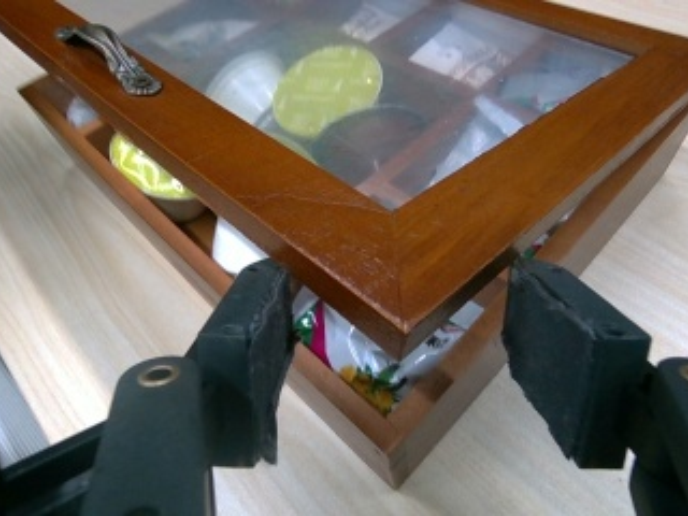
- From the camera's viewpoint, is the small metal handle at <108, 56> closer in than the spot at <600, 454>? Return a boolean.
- false
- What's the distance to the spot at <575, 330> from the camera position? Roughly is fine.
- 7 cm
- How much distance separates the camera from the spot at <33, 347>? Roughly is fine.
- 21 cm
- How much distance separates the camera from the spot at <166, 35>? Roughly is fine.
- 24 cm
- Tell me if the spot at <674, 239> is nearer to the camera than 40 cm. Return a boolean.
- true
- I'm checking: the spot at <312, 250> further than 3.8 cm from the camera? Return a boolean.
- true
